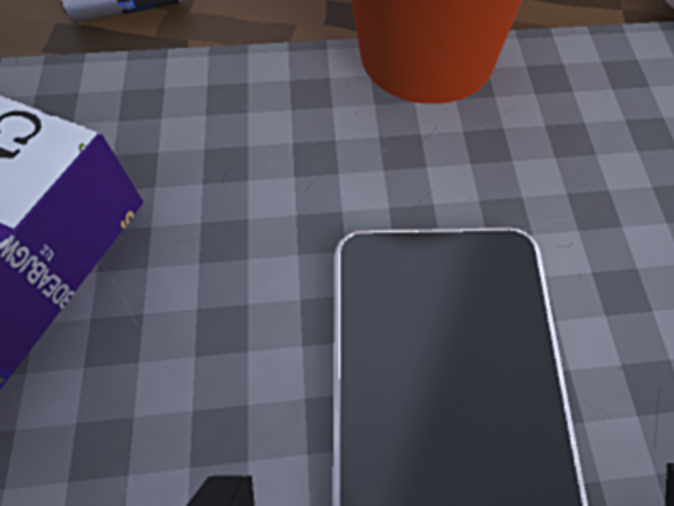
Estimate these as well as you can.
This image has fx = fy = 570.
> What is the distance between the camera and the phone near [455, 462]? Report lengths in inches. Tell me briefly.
Looks like 6.5 inches.
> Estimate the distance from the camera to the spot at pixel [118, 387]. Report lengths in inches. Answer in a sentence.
That's 7.5 inches.
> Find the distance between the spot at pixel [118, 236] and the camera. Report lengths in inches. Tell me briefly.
Around 8.6 inches.
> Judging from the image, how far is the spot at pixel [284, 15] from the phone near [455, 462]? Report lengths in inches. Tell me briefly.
approx 8.6 inches
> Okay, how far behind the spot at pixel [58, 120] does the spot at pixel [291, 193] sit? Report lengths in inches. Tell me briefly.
1.2 inches farther.
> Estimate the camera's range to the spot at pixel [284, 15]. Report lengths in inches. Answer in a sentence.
That's 11.0 inches.
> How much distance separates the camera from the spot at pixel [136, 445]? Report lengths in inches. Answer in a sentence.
The depth is 7.1 inches.
